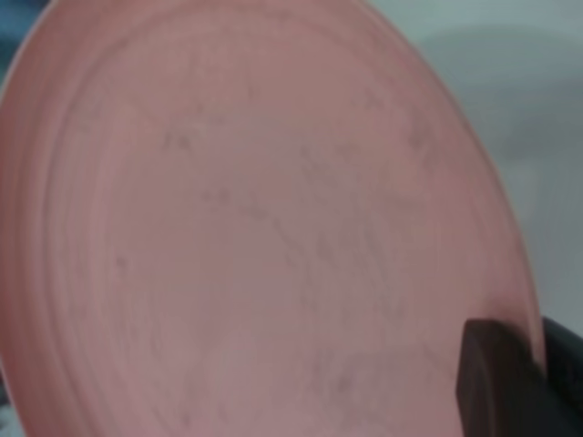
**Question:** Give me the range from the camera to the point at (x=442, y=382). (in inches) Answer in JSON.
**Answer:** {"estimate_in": 5.8}

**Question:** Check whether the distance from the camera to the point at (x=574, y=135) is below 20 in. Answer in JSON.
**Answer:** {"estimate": true}

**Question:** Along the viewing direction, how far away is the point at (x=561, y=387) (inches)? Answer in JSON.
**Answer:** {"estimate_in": 4.4}

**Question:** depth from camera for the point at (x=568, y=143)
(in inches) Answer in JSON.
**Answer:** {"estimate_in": 8.0}

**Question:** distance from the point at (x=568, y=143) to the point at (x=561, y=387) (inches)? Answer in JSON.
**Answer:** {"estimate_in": 4.7}

